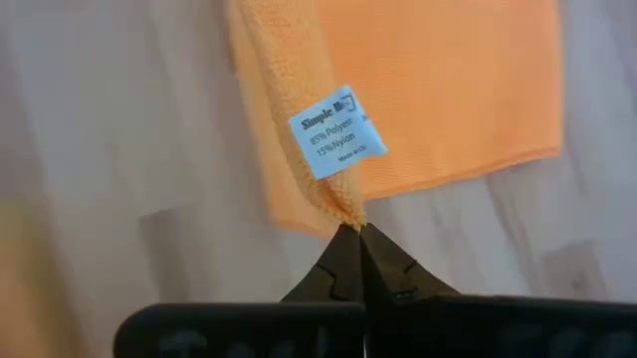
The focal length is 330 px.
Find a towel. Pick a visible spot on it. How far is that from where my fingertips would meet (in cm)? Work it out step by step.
Where the fingertips would meet: pixel (351, 236), depth ≈ 10.9 cm
Towel: pixel (448, 64), depth ≈ 23.2 cm
Forward = object depth − fingertip depth = 23.2 − 10.9 = 12.3 cm
Right of the fingertips ≈ 8.2 cm
Down from the fingertips ≈ -10.3 cm
Distance = √(forward² + right² + down²) = √(12.3² + 8.2² + (-10.3)²) = 18.0 cm
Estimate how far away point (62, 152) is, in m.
0.216
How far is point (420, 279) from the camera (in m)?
0.067
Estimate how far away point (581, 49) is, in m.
0.244
